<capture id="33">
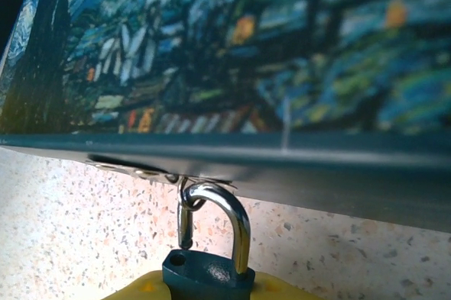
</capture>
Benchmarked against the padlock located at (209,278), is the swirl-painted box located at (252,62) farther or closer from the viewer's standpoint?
Closer
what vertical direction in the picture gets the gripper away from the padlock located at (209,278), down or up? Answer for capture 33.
Down
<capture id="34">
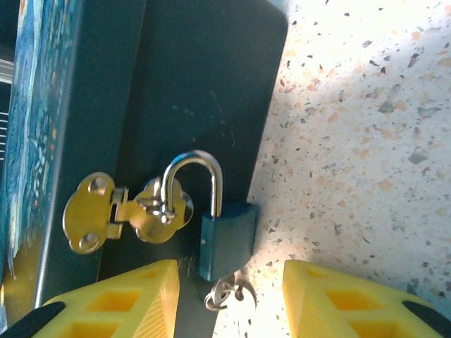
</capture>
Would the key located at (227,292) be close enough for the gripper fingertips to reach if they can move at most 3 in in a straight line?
Yes
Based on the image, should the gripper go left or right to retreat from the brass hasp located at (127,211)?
Right
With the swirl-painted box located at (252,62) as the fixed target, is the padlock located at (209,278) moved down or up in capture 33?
Up
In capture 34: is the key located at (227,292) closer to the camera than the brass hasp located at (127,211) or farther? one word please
Farther
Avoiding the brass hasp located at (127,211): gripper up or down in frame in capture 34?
Down
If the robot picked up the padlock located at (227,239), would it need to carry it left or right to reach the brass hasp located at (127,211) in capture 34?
Left
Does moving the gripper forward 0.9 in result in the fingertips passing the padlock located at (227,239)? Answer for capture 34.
Yes
